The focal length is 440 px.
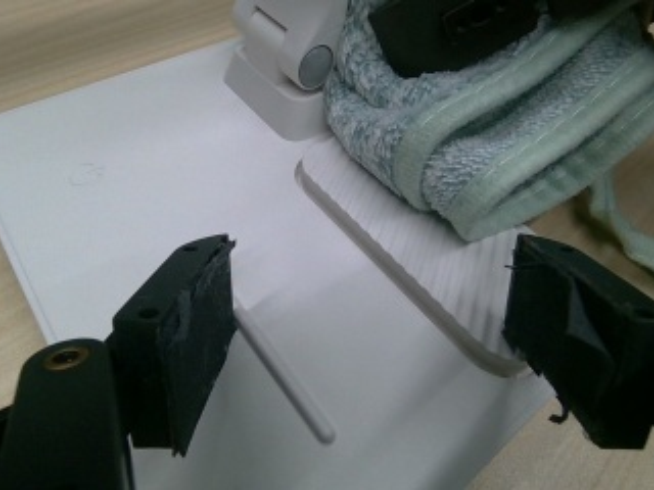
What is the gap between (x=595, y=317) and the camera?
0.069 m

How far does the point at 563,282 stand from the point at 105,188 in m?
0.123

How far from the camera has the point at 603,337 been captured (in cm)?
6.7

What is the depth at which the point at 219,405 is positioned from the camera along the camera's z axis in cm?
8.6

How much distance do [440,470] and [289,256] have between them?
62 millimetres

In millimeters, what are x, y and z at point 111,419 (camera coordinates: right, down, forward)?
(-23, 19, 47)

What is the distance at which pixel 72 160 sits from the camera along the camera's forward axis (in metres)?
0.138

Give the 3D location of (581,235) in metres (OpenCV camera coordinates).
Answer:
(0.089, -0.003, 0.152)

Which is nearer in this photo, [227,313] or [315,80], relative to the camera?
[227,313]

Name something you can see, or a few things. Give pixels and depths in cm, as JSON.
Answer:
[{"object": "loose towel strap", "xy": [640, 246], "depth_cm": 15.0}]

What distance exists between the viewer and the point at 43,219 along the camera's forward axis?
0.124 metres

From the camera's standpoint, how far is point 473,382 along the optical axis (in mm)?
103

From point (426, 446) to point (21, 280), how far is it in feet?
0.349

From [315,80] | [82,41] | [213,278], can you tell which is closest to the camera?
[213,278]

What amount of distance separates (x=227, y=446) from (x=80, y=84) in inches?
6.51

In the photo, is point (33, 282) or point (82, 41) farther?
point (82, 41)

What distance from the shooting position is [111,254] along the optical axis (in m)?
0.112

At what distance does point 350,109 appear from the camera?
0.128 m
